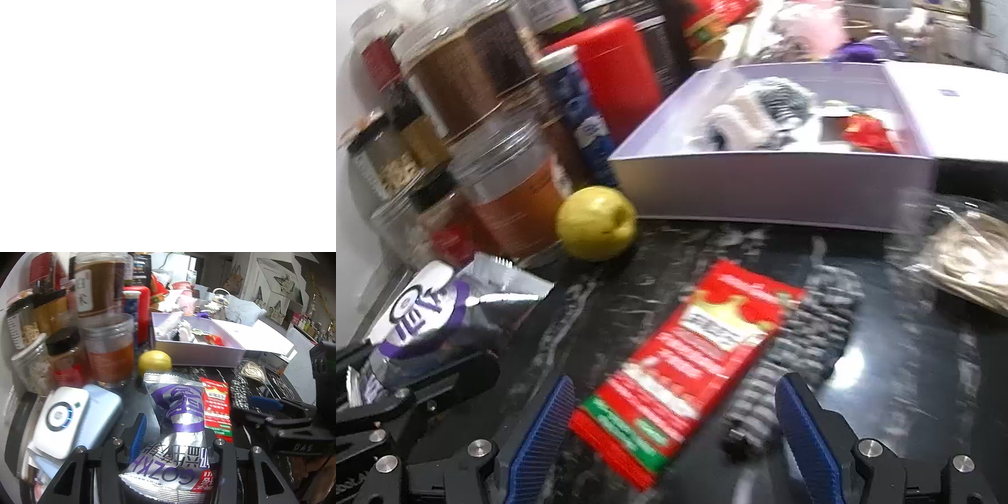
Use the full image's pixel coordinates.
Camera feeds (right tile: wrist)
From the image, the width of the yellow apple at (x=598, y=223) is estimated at 2 inches.
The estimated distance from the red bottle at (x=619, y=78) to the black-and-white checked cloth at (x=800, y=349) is 11 inches.
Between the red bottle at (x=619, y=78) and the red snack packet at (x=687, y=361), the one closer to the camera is the red snack packet.
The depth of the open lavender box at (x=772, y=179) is 8 inches.
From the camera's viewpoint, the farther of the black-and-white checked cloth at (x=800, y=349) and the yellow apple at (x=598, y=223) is the yellow apple.
